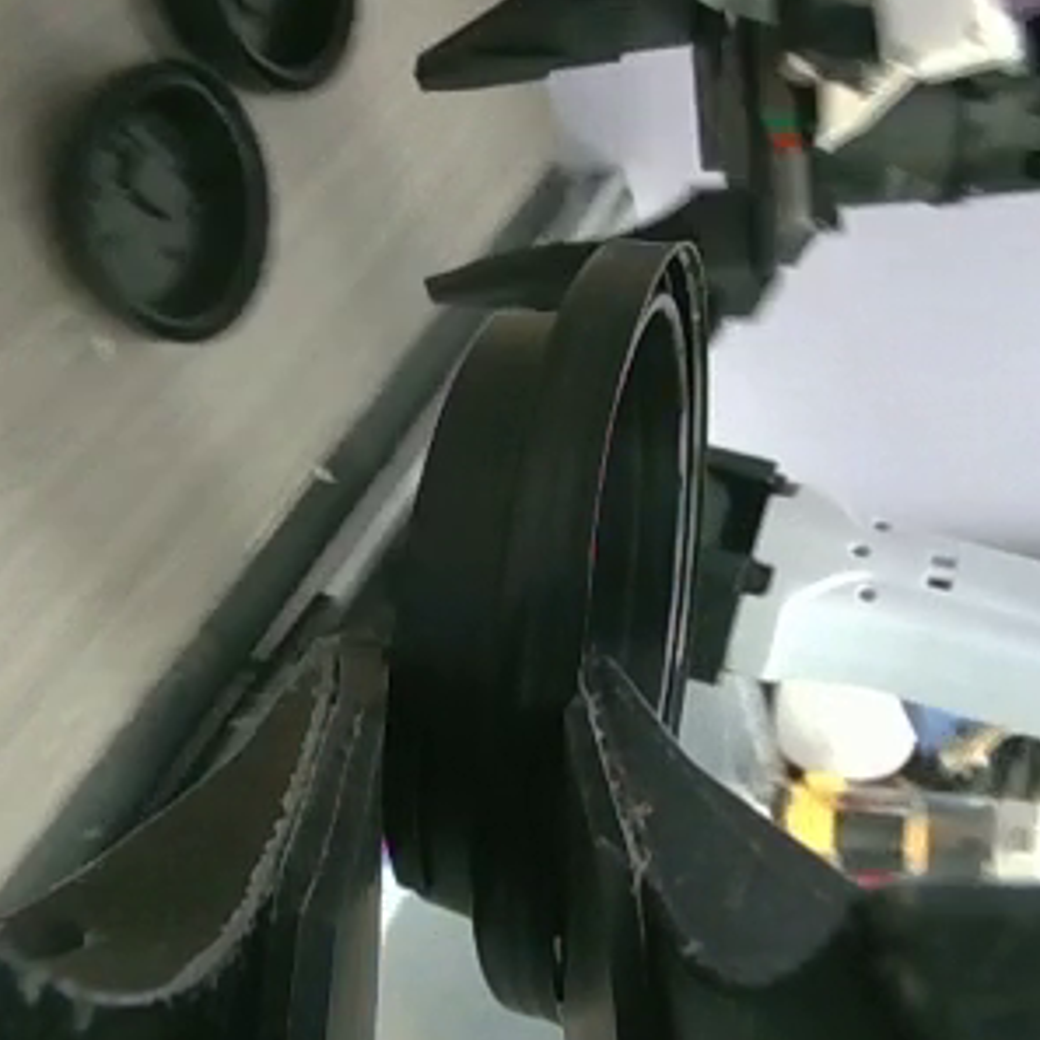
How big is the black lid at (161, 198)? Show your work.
Physical size ≈ 8.4 cm
Edges: (161, 61), (161, 334)
Apparent size = 334 − 61 = 273 px
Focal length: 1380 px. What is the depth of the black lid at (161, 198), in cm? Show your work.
Distance = focal length × physical size ÷ apparent size = 1380 × 8.4 ÷ 273 = 42.5 cm
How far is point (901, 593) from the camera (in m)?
0.483
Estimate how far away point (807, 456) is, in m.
0.882
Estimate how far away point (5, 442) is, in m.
0.396
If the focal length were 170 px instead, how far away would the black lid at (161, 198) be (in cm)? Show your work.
Distance = focal length × physical size ÷ apparent size = 170 × 8.4 ÷ 273 = 5.2 cm
